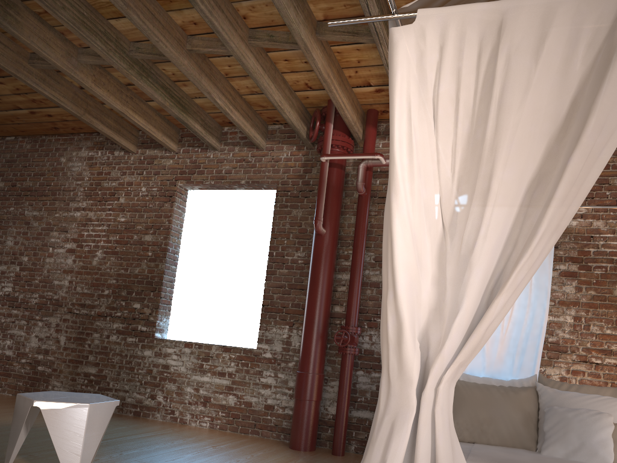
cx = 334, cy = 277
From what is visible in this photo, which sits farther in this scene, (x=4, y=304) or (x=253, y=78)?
(x=4, y=304)

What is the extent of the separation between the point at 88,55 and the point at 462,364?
4.80 meters

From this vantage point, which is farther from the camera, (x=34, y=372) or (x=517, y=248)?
(x=34, y=372)

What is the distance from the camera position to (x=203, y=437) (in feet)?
16.7

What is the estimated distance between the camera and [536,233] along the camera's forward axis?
1.49m

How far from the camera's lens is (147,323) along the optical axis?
6.07 meters

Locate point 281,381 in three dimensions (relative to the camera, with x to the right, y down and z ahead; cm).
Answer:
(-54, 106, 544)

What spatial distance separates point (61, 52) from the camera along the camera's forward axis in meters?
4.69

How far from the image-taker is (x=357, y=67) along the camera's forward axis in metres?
4.66

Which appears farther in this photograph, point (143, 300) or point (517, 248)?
point (143, 300)

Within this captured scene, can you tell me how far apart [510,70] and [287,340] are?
4234 mm

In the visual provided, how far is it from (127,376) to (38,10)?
372cm

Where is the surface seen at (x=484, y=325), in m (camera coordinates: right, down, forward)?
(0.43, 0.14, 1.52)

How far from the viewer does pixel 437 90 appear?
169 cm

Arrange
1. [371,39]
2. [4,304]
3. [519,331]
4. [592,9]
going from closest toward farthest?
[592,9] → [519,331] → [371,39] → [4,304]

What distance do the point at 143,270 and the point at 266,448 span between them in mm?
2666

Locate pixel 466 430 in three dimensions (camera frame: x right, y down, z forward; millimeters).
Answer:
(810, 937, 3252)

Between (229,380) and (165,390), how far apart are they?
79cm

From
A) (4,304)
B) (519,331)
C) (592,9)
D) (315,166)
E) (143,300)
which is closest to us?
(592,9)

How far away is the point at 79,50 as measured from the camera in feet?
16.0

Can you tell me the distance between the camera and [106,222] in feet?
21.3

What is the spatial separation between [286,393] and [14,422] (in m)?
2.59

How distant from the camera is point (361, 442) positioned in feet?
16.7
